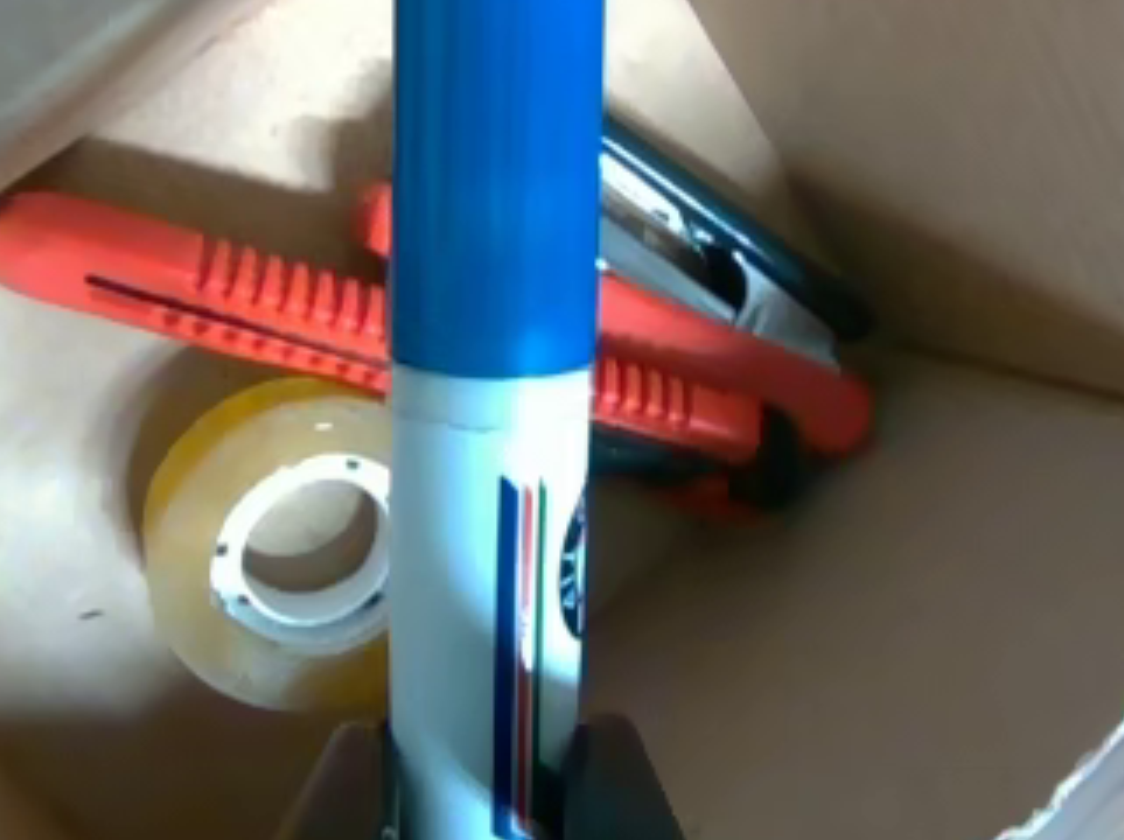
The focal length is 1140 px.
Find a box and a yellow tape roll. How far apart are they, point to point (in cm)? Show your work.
Box: at (933, 43), depth ≈ 16.5 cm
Yellow tape roll: at (281, 645), depth ≈ 19.4 cm
Gap in the image plane ≈ 13.7 cm
Depth gap = 19.4 - 16.5 = 2.9 cm
Straight-line distance = √(gap in the image plane² + depth gap²) = √(13.7² + 2.9²) = 14.0 cm
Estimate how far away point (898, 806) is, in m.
0.154
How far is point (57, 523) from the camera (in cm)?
19.4
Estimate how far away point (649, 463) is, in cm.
20.0
